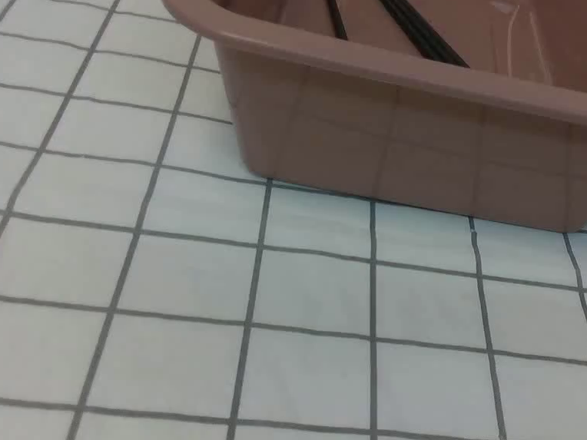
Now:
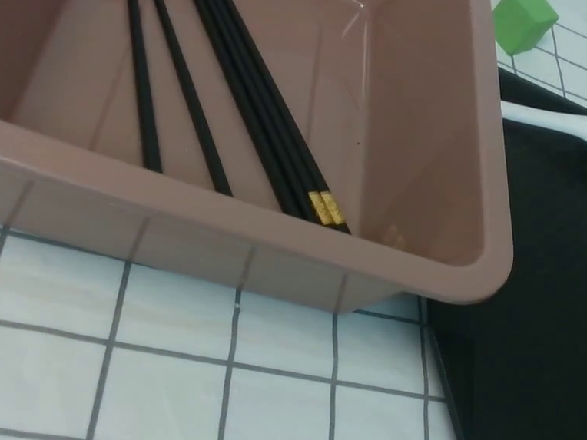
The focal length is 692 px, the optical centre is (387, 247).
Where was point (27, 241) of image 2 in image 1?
[288, 190]
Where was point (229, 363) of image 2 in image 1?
[478, 276]
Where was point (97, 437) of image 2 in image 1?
[379, 334]
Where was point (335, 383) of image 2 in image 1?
[582, 291]
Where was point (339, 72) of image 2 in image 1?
[515, 48]
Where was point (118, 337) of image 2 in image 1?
[378, 257]
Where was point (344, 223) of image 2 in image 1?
hidden
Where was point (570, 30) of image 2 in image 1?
out of view
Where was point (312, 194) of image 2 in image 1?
hidden
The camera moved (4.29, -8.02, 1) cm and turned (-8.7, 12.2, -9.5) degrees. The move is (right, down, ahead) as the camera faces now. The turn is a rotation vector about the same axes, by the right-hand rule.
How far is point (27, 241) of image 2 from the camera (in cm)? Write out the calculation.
Same point in image 1: (288, 190)
Lens distortion: small
With the camera's turn undone = (288, 190) rotated by (8.7, -12.2, 9.5) degrees = (147, 46)
Parallax in y = 46 - 241 = -195 px
Pixels from centre = 46 - 247 = -201 px
Depth = (focal length * move down - pixels from centre * move ahead) / parallax = (692 * (-8.02) - (-201) * 1) / (-195) = (-5549.84 - (-201)) / (-195) = -5348.84 / (-195) = 27.4 cm
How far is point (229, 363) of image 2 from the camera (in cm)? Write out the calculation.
Same point in image 1: (478, 276)
Lens distortion: small
With the camera's turn undone = (478, 276) rotated by (8.7, -12.2, 9.5) degrees = (333, 173)
Parallax in y = 173 - 363 = -190 px
Pixels from centre = 173 - 247 = -74 px
Depth = (focal length * move down - pixels from centre * move ahead) / parallax = (692 * (-8.02) - (-74) * 1) / (-190) = (-5549.84 - (-74)) / (-190) = -5475.84 / (-190) = 28.8 cm
